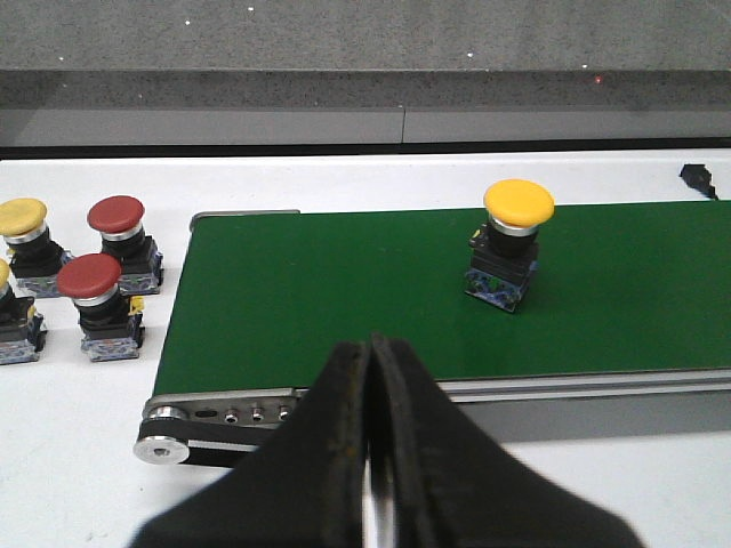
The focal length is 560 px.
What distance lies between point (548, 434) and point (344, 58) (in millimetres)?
378

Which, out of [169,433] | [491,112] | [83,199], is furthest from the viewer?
[491,112]

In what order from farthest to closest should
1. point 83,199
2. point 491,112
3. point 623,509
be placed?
point 491,112 → point 83,199 → point 623,509

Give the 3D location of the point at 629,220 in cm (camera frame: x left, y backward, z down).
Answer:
(-19.4, -41.5, -2.0)

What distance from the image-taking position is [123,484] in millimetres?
333

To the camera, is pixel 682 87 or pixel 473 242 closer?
pixel 473 242

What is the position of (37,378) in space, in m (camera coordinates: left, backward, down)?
(0.223, -0.383, 0.088)

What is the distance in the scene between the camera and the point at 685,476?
344 mm

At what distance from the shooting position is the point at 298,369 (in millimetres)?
314

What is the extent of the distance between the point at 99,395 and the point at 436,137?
39.6 cm

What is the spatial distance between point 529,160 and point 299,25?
0.282 meters

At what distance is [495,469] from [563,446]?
0.322 metres

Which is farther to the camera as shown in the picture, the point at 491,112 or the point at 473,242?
the point at 491,112

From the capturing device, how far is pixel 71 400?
0.372 m

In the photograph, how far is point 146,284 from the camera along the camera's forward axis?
1.427 ft

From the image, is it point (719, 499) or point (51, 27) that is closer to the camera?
point (719, 499)

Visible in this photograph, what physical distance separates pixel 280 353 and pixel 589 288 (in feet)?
0.661

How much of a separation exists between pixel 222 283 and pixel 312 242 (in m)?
0.068

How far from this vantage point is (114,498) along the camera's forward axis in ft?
1.073

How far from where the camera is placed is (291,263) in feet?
1.235

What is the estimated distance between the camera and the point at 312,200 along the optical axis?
536mm

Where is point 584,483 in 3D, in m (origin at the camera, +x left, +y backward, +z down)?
(-0.131, -0.339, 0.141)

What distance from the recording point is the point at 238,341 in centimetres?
32.8
